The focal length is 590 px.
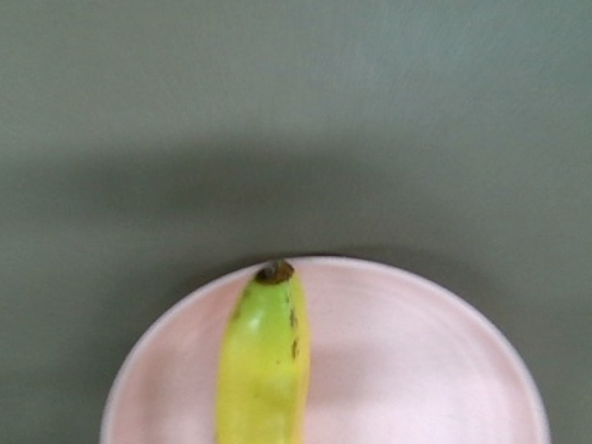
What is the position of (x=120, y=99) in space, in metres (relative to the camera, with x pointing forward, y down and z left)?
(0.246, -0.051, 0.073)

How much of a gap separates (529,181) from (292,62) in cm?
10.9

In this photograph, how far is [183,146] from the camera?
24.9 centimetres

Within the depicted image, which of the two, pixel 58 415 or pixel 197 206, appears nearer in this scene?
pixel 197 206

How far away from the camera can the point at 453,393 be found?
0.258 meters

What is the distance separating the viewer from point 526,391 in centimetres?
24.2

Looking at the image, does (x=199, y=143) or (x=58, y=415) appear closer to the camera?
(x=199, y=143)

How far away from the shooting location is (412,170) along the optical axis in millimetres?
248

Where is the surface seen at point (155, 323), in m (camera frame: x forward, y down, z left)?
(0.246, 0.043, 0.060)

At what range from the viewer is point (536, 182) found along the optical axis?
0.814ft

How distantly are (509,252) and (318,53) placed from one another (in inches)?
4.55

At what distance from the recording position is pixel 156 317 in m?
0.264

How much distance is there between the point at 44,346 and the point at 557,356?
0.237 meters

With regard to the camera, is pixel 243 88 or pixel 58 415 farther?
pixel 58 415

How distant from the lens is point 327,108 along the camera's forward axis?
24.5 cm

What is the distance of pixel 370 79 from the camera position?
0.242 meters

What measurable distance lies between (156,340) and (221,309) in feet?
0.103

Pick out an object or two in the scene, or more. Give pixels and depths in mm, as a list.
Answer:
- banana (268, 441): 242 mm
- pink plate (438, 396): 260 mm
